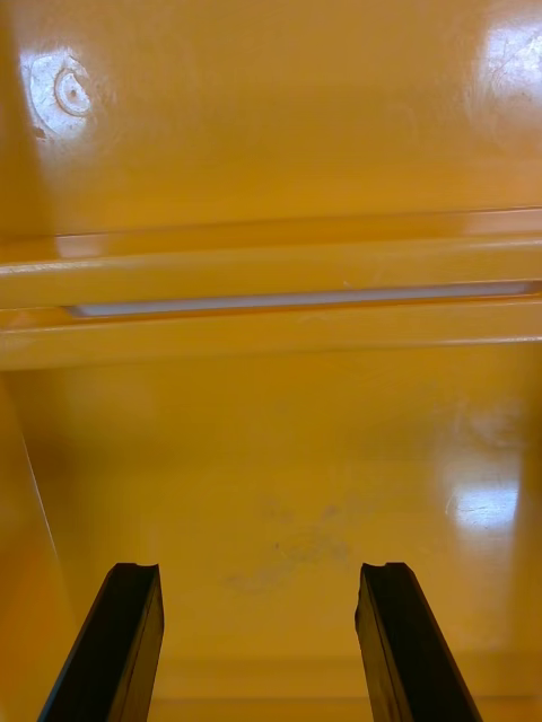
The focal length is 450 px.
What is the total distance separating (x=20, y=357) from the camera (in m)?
0.151

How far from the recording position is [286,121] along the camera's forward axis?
18.3 centimetres

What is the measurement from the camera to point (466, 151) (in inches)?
7.32

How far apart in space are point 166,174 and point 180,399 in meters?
0.106

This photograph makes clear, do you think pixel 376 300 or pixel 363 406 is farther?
pixel 363 406

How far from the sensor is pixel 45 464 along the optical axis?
0.241m

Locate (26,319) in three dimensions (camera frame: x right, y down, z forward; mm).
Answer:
(-79, -14, 148)

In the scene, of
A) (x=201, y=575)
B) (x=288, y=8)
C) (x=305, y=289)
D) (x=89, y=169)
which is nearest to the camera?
(x=305, y=289)

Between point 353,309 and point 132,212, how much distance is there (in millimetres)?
113

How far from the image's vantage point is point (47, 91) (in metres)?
0.181

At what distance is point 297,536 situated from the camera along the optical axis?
0.254 metres

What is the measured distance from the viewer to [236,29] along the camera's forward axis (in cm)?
17.2

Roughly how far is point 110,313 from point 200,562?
0.176 meters

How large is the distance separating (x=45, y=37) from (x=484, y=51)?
6.83 inches

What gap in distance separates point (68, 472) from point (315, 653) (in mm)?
195

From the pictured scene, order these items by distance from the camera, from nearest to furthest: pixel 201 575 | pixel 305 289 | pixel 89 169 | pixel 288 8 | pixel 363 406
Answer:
pixel 305 289 < pixel 288 8 < pixel 89 169 < pixel 363 406 < pixel 201 575

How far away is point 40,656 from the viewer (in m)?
0.244

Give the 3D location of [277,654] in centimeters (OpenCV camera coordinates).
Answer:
(1.0, 19.1, 28.6)

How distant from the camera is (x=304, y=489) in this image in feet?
0.797

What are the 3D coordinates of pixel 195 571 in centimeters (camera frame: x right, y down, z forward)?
(-3.9, 12.6, 26.4)

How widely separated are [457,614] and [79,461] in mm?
244

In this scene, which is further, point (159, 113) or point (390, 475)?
point (390, 475)

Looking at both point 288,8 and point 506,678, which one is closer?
point 288,8
